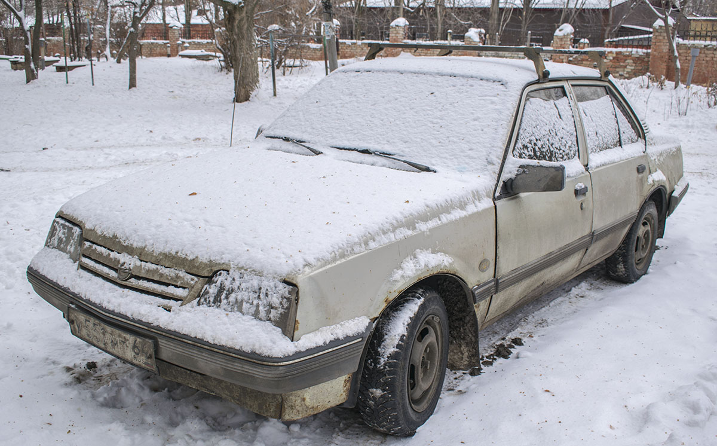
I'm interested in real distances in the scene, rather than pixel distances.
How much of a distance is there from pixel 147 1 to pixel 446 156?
61.9 ft

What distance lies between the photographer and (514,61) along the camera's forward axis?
3.64m

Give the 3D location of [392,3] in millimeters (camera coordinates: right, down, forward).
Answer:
(2532, -16424, 43844)

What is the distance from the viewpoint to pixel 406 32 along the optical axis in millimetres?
26547

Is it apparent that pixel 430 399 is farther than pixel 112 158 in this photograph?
No

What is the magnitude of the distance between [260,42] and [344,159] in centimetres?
1890

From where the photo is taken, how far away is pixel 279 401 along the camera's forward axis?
207 cm

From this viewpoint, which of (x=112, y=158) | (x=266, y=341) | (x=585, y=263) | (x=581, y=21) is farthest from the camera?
(x=581, y=21)

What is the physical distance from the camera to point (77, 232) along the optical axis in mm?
2572

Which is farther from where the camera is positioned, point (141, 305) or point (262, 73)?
point (262, 73)

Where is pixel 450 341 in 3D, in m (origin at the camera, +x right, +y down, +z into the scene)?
(0.45, 0.58, 2.86)

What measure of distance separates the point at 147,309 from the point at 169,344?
0.16m

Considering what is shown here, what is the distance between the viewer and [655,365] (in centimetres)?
305

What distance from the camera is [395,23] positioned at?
25609mm

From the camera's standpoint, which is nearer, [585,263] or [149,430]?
[149,430]

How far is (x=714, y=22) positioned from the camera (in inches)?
805

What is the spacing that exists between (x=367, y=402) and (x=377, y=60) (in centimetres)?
235

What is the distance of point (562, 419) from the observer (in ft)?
8.45

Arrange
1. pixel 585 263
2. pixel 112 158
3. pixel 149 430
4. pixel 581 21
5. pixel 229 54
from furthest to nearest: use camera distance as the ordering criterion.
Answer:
pixel 581 21
pixel 229 54
pixel 112 158
pixel 585 263
pixel 149 430

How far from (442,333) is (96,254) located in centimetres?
153

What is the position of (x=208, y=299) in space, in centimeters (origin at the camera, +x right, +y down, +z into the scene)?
(-53, 27, 207)

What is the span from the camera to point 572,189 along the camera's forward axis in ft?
10.9

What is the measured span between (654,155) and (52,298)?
13.2 feet
